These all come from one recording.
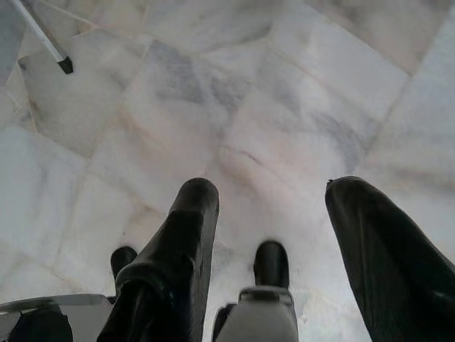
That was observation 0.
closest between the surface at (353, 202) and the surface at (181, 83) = surface at (353, 202)
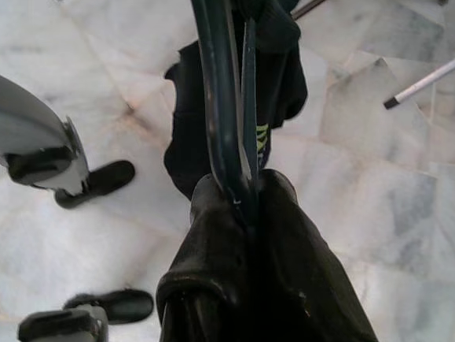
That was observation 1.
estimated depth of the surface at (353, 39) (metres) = 0.94
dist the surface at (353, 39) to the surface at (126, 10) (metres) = 0.67
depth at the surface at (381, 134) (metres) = 0.88
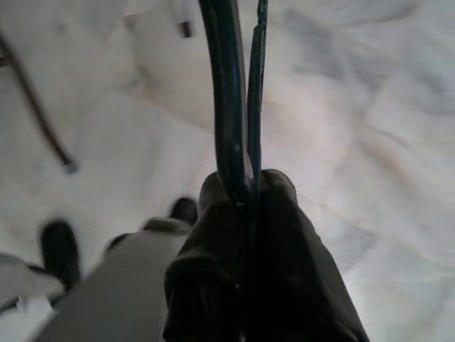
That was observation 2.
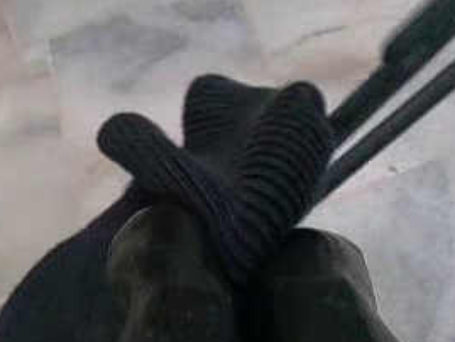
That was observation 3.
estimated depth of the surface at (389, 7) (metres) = 0.85
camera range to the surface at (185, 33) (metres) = 0.90
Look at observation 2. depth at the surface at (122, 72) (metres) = 0.64
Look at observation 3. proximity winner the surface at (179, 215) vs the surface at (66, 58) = surface at (179, 215)
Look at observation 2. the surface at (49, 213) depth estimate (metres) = 0.63
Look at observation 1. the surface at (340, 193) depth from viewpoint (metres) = 0.82
